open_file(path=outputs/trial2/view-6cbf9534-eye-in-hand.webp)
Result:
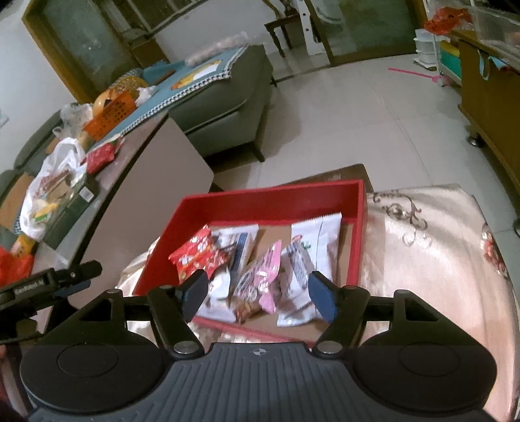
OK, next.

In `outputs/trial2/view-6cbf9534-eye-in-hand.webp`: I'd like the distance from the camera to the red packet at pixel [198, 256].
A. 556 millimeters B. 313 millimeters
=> B
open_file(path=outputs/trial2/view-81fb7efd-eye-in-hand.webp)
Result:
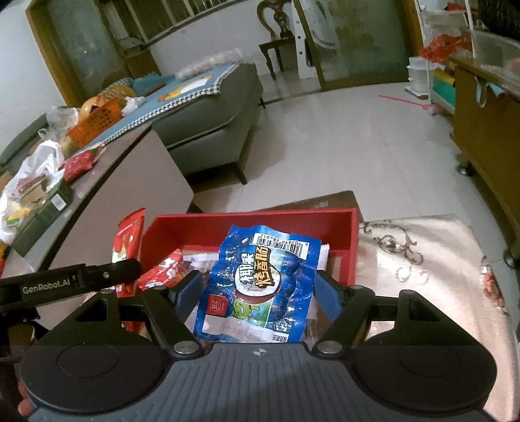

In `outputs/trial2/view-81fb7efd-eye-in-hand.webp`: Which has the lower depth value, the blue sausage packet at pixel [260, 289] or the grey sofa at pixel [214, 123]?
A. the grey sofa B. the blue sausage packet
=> B
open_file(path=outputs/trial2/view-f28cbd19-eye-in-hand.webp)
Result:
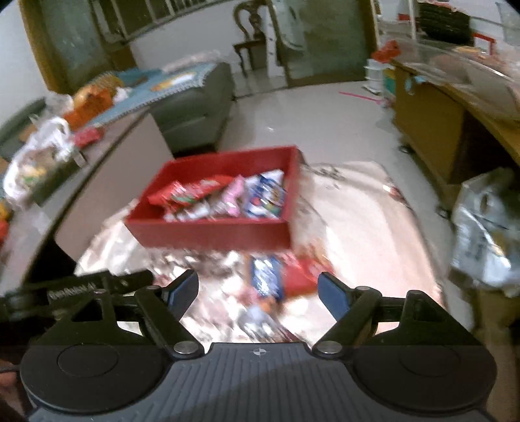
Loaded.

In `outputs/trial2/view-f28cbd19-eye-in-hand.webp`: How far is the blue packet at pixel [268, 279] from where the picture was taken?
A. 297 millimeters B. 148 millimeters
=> A
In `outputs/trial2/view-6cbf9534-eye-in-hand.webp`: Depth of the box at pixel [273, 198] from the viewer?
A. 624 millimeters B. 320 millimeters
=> B
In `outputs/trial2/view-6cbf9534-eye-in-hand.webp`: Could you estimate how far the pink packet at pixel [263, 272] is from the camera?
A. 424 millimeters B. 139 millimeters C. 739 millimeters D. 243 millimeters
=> D
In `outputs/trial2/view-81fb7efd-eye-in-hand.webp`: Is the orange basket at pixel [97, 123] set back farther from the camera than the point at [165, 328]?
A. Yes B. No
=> A
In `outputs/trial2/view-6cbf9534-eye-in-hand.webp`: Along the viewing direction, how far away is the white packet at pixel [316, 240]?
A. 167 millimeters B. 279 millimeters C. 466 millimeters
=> B
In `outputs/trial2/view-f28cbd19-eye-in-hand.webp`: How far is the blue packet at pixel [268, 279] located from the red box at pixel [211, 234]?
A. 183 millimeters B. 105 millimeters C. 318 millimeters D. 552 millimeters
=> B
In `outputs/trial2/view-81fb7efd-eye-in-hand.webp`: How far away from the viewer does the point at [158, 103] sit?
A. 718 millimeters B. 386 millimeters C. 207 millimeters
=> A
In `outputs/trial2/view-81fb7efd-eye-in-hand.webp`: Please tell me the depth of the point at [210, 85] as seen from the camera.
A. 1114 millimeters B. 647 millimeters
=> B
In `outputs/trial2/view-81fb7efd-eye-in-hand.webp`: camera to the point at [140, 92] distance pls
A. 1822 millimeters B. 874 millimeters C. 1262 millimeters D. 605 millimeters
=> C
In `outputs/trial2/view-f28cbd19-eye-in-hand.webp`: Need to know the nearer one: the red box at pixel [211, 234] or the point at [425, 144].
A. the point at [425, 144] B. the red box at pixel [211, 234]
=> B
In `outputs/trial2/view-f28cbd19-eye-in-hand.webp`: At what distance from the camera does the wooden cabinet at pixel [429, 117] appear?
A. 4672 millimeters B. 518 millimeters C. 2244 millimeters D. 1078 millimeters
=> B
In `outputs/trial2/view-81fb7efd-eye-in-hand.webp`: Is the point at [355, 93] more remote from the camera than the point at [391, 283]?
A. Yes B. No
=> A
